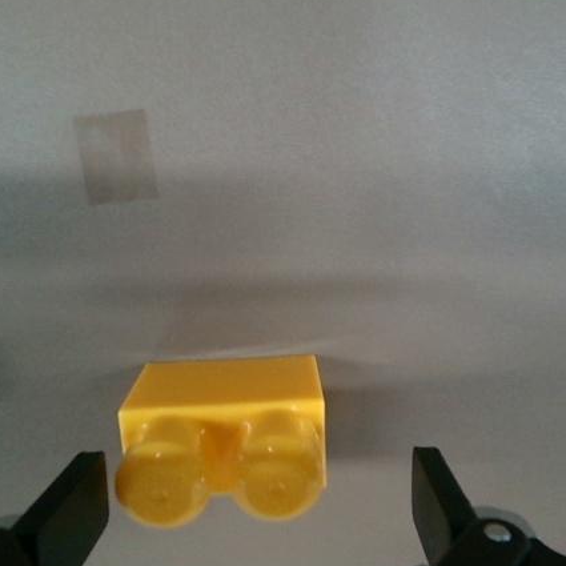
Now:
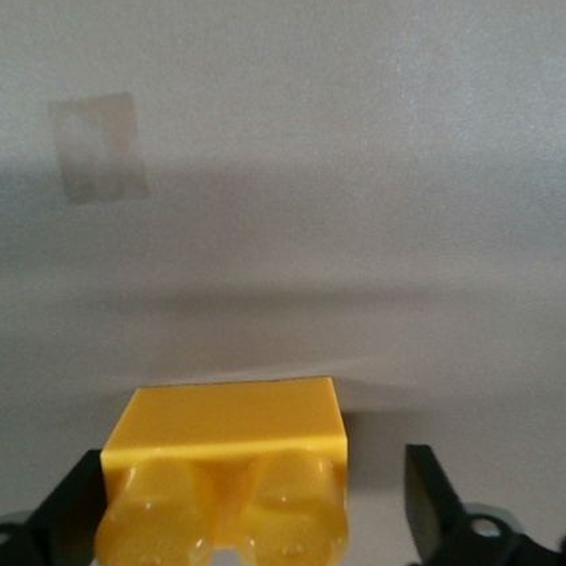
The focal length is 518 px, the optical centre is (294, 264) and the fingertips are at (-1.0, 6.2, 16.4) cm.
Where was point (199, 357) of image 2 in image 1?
[200, 336]
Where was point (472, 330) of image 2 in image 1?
[438, 316]
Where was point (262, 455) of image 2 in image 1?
[253, 414]
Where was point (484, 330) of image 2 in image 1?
[448, 316]
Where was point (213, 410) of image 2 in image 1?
[212, 380]
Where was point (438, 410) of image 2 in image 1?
[410, 386]
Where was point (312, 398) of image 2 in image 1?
[297, 371]
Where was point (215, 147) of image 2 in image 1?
[215, 156]
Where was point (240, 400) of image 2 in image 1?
[235, 372]
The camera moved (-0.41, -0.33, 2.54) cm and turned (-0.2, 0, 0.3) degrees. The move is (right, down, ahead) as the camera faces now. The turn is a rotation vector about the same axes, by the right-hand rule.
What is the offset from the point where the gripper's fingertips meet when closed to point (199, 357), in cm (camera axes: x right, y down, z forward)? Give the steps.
In image 1: (200, 336)
Lens distortion: small
Corrected for the turn = (200, 336) rotated by (0.2, 0, -0.3) degrees = (200, 335)
Shift in y = 335 - 357 = -22 px
Pixels from centre = 335 - 264 = 71 px
Depth = (focal length × move down - pixels from centre × move ahead) / shift = (518 × (-0.33) - 71 × 2.54) / (-22) = (-170.94 - 180.34) / (-22) = -351.28 / (-22) = 16.0 cm
Right of the camera = (x - centre x) × depth / focal length = (199 - 294) × 16.0 / 518 = -2.9 cm
Down from the camera = (y - centre y) × depth / focal length = (357 - 264) × 16.0 / 518 = 2.9 cm
Offset = (right, down, depth) - fingertips = (-2.9, 2.9, 16.0) - (-1.0, 6.2, 16.4) = (-1.9, -3.3, -0.4) cm
Between the fingers? no
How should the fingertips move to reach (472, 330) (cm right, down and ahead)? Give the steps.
In image 1: (438, 316)
Lens distortion: small
Corrected for the turn = (438, 316) rotated by (0.2, 0, -0.3) degrees = (438, 313)
Shift in x = 438 - 472 = -34 px
Pixels from centre = 438 - 294 = 144 px
Depth = (focal length × move right - pixels from centre × move ahead) / shift = (518 × (-0.41) - 144 × 2.54) / (-34) = (-212.38 - 365.76) / (-34) = -578.14 / (-34) = 17.0 cm
Right of the camera = (x - centre x) × depth / focal length = (472 - 294) × 17.0 / 518 = 5.8 cm
Down from the camera = (y - centre y) × depth / focal length = (330 - 264) × 17.0 / 518 = 2.2 cm
Offset = (right, down, depth) - fingertips = (5.8, 2.2, 17.0) - (-1.0, 6.2, 16.4) = (6.8, -4.0, 0.6) cm
Between the fingers? no
